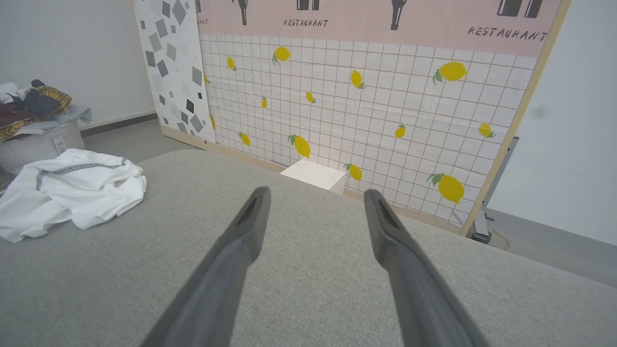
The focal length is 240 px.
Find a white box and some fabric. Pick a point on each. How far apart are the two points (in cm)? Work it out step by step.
White box: at (307, 171), depth ≈ 98.5 cm
Fabric: at (46, 90), depth ≈ 104.1 cm
Gap in the image plane ≈ 126.9 cm
Depth gap = 104.1 - 98.5 = 5.6 cm
Straight-line distance = √(gap in the image plane² + depth gap²) = √(126.9² + 5.6²) = 127.0 cm
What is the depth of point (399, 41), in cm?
71.3
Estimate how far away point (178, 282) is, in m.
0.26
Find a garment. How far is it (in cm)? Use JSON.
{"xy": [82, 187], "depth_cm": 34.9}
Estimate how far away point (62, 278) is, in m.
0.26
